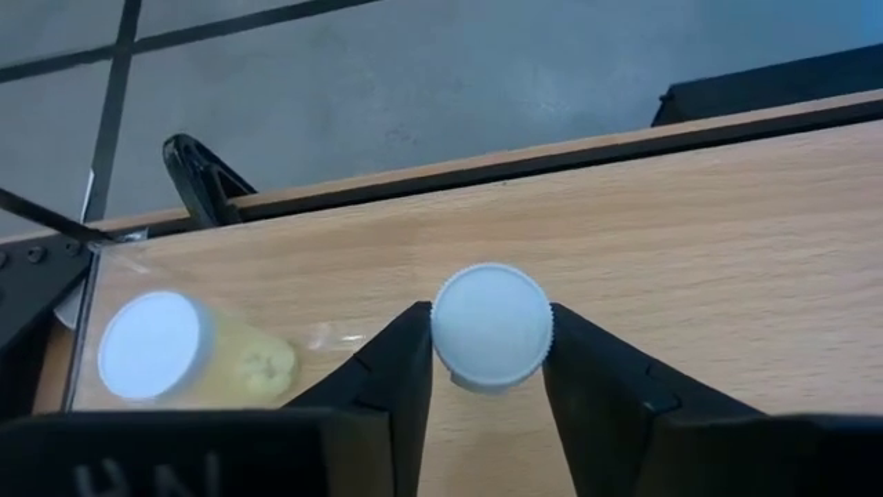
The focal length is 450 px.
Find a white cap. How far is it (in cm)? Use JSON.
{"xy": [491, 309], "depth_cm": 9.5}
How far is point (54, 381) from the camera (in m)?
0.22
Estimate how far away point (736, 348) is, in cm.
14.5
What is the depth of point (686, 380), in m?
0.07
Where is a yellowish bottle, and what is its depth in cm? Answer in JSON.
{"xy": [185, 358], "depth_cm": 10.5}
